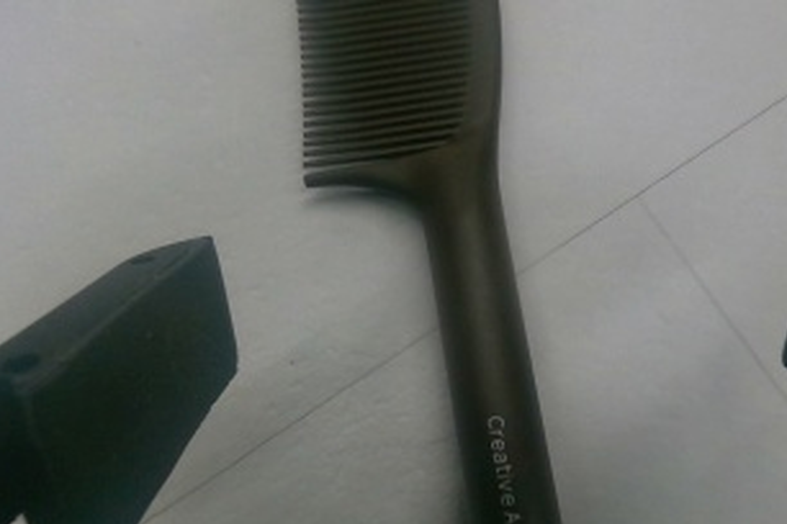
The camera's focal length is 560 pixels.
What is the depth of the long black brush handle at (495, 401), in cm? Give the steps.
Actual size: about 1.7 cm
Opposite edges: (455, 409), (536, 394)
Size in the image = sqrt((536 - 455)^2 + (409 - 394)^2) = 82 px
Distance from the camera = focal length * actual size / size in the image = 560 * 1.7 / 82 = 11.6 cm
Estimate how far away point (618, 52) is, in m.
0.149
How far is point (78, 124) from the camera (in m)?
0.134
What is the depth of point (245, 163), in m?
0.136
